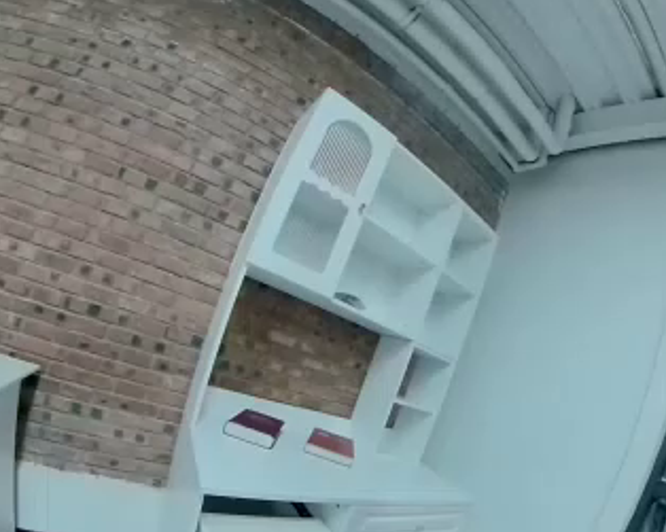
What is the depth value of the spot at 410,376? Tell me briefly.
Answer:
Somewhere near 1.46m.
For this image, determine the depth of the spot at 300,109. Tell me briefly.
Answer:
I'd say 1.37m.
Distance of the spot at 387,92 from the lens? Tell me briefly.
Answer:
It's roughly 1.58m from the lens.
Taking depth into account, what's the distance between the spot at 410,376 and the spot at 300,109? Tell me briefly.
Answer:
Somewhere around 1.30m.
